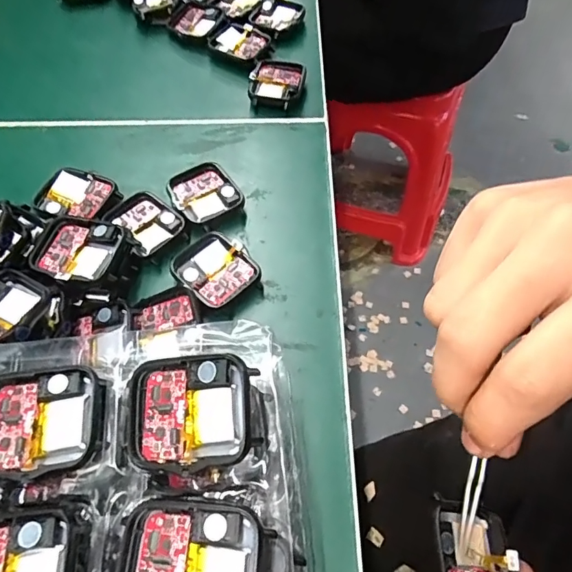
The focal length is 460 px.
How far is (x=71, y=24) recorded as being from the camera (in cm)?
39.4

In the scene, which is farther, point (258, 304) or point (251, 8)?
point (251, 8)

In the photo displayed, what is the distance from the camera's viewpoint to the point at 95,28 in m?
0.388

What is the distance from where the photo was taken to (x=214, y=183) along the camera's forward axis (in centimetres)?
28.6

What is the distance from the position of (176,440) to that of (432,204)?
1037mm

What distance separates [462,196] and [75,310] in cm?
123.9

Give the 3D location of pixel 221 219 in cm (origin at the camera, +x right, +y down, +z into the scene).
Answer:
(-3.8, -3.9, 27.3)

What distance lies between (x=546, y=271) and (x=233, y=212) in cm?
17.6

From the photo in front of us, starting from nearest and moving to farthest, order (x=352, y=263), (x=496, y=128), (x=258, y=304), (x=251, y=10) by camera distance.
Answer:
(x=258, y=304) < (x=251, y=10) < (x=352, y=263) < (x=496, y=128)

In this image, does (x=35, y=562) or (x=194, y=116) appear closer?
(x=35, y=562)

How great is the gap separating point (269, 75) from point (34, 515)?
305 mm

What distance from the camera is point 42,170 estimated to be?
0.997ft

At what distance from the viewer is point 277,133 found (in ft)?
1.050

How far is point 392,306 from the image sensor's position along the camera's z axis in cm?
106.8

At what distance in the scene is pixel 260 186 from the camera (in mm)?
295

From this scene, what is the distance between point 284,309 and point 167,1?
30.8 centimetres

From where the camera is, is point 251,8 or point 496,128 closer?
point 251,8

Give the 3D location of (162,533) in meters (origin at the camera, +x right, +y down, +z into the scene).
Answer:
(-0.038, 0.077, 0.144)

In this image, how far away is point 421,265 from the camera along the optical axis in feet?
3.768

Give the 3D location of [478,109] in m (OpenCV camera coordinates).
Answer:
(0.570, -0.523, 1.375)

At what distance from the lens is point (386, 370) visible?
3.203ft

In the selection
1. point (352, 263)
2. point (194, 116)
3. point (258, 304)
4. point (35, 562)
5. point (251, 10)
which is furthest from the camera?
point (352, 263)

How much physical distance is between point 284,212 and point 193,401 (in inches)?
6.04
